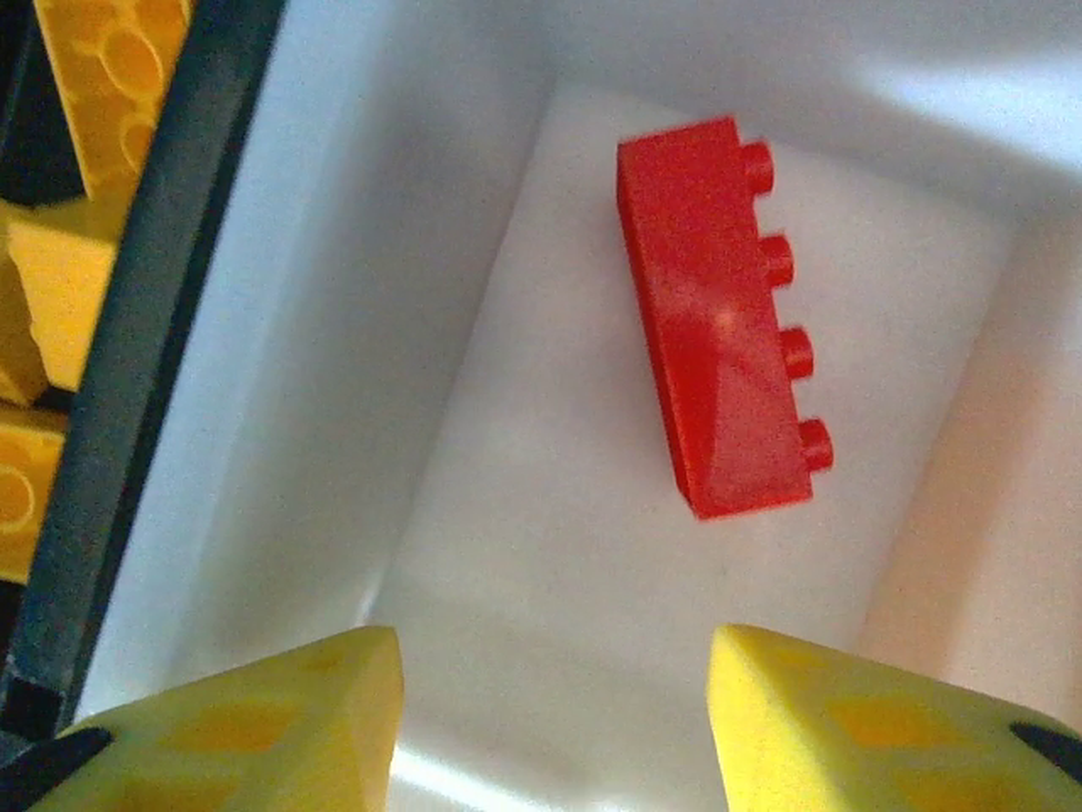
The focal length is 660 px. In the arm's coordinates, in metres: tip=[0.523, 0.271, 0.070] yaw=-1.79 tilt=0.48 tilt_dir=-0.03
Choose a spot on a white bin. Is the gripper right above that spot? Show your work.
White bin: pixel (509, 560)
Going straight down, the gripper lands at: (574, 575)
Error right in the picture ≈ -0.014 m
Error up in the picture ≈ 0.003 m
Picture right, in the arm's axes = (cos(yaw), sin(yaw)) = (cos(-1.79), sin(-1.79)) = (-0.217, -0.976)
Picture up, in the arm's axes = (-sin(yaw), cos(yaw)) = (0.976, -0.217)
Move = error right × picture right + error up × picture up = -0.014 × (-0.217, -0.976) + 0.003 × (0.976, -0.217) = (0.006, 0.013) m
New position = tip + move = (0.523, 0.271) + (0.006, 0.013) = (0.529, 0.284) m
Length of the move = √(0.006² + 0.013²) = 0.014 m
Lined up (within 0.02 m)? 0.014 < 0.02, so yes
